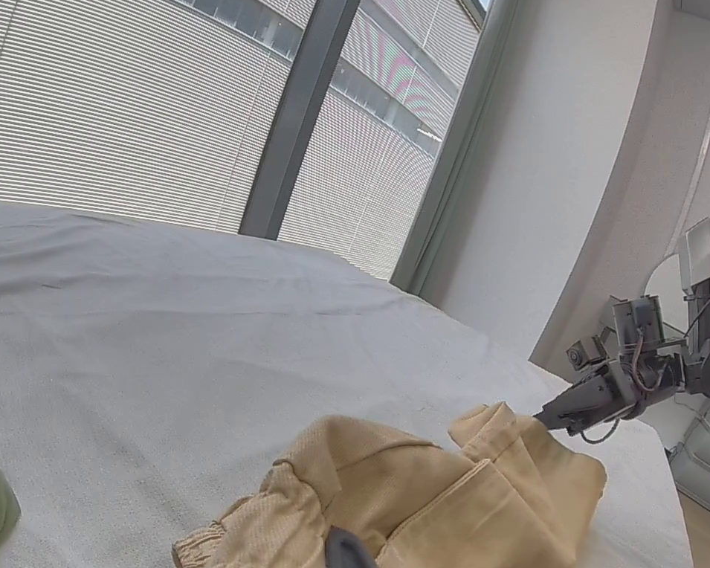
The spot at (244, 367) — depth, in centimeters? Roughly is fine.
44 centimeters
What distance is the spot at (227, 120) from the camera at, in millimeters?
1319 millimeters
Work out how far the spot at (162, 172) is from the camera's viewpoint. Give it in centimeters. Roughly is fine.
120 centimeters
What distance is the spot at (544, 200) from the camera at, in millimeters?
1979 millimeters
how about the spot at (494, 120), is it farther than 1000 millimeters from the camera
Yes
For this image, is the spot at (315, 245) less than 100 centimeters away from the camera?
No
